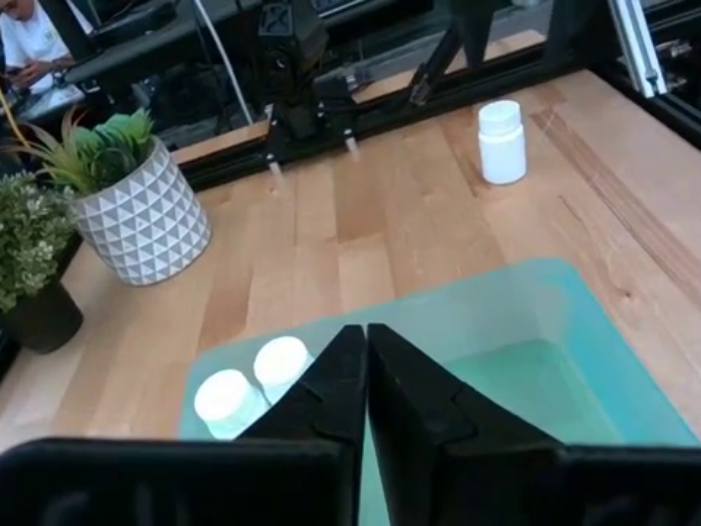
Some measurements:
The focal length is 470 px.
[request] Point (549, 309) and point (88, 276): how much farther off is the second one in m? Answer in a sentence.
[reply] Seen from the camera, point (88, 276) lies further off than point (549, 309) by about 0.272 meters.
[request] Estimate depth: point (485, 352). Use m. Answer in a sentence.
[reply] The depth at point (485, 352) is 0.345 meters.
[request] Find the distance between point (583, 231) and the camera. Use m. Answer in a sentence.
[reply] Measured from the camera, point (583, 231) is 0.412 meters away.
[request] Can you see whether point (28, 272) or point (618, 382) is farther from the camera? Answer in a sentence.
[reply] Checking point (28, 272) against point (618, 382), the farther from the camera turns out to be point (28, 272).
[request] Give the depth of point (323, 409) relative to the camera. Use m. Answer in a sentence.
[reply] The estimated depth of point (323, 409) from the camera is 0.066 meters.
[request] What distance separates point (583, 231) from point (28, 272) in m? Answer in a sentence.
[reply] A straight line from point (583, 231) to point (28, 272) would be 0.485 meters long.
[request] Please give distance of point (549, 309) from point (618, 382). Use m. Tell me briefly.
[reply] Straight-line distance, point (549, 309) to point (618, 382): 0.059 meters.
